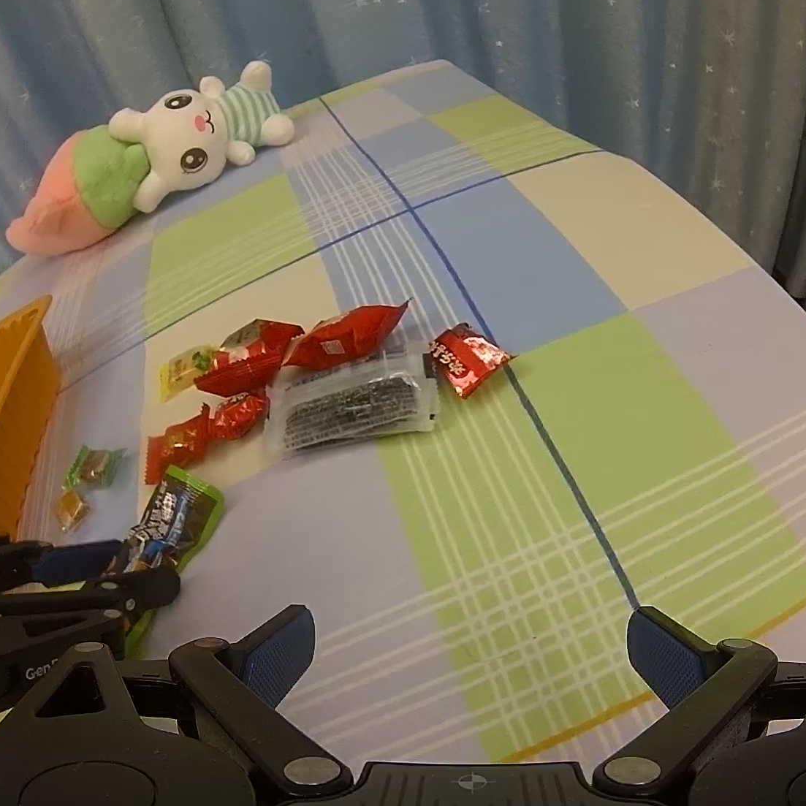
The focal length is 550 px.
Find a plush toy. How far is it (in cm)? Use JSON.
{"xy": [109, 172], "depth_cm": 39.8}
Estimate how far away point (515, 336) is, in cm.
28.1
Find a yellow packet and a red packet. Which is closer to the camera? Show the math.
Yellow packet: at (178, 373), depth ~ 30.3 cm
Red packet: at (340, 340), depth ~ 26.7 cm
Depths: 26.7 < 30.3
Answer: red packet
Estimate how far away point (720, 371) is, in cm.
24.7
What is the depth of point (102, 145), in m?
0.392
